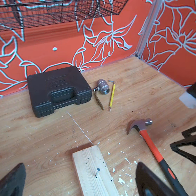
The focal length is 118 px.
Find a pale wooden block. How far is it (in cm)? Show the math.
Location: (96, 183)
Endpoints: (81, 189), (111, 176)
Size in pixels = √((111 - 81)² + (189 - 176)²) = 33 px
True size ≈ 7.9 cm
Depth = focal length × true size / size in pixels = 118 × 7.9 / 33 = 28.2 cm
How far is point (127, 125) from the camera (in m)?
0.442
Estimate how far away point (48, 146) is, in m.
0.384
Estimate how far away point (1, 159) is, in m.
0.353
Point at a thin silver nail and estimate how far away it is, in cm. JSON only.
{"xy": [97, 170], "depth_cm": 26.0}
